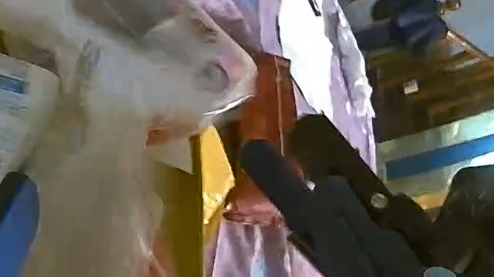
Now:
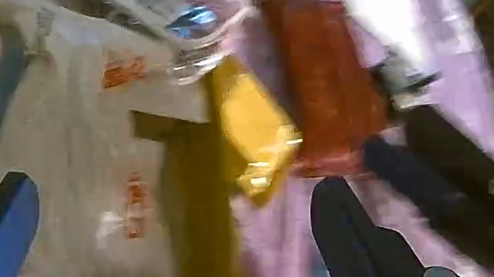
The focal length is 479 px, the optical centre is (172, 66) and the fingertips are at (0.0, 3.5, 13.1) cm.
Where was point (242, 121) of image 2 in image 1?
[209, 171]
